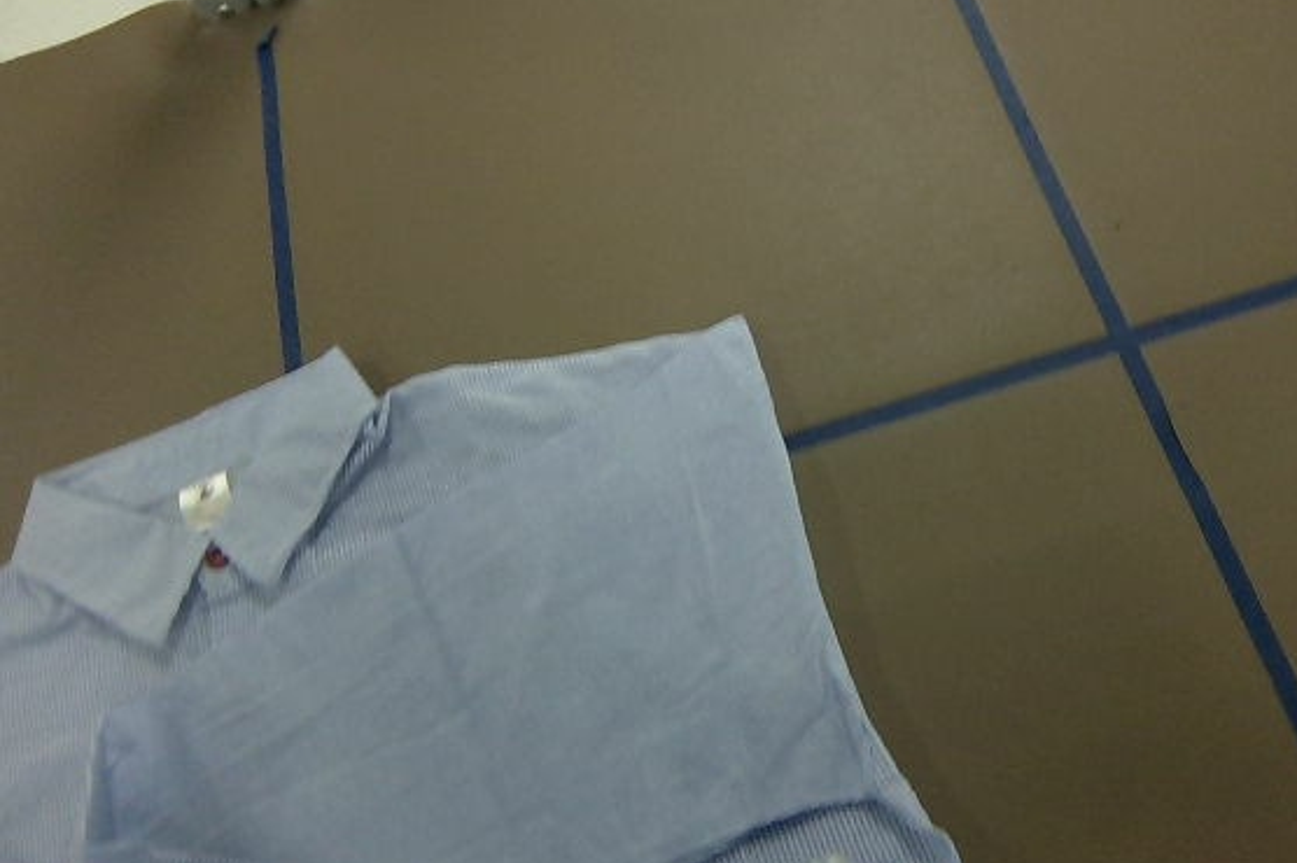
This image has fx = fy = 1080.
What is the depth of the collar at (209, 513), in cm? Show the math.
Real size: about 15.7 cm
Edges: (48, 584), (347, 454)
Apparent size = sqrt((347 - 48)^2 + (584 - 454)^2) = 326 px
Distance from the camera = focal length * real size / apparent size = 1080 * 15.7 / 326 = 52.0 cm
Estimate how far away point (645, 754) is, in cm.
44.7
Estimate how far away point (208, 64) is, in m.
0.653
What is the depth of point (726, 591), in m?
0.471
